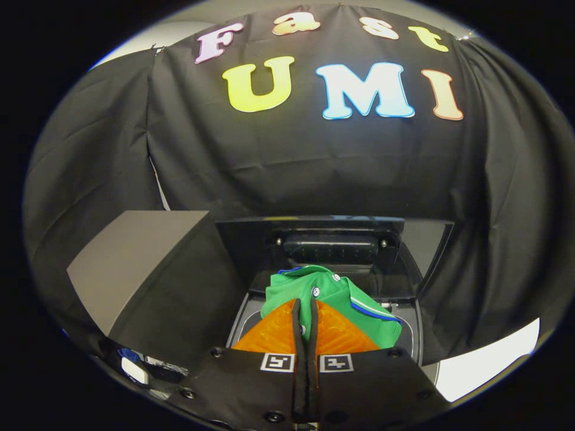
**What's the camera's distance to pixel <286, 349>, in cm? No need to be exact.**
approx. 7 cm

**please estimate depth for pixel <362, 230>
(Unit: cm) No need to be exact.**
approx. 25 cm

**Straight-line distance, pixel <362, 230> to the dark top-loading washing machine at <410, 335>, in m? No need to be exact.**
approx. 0.25 m

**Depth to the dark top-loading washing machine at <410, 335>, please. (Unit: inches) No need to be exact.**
approx. 9 in

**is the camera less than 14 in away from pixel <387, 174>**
nope

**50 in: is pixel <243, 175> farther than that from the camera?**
nope

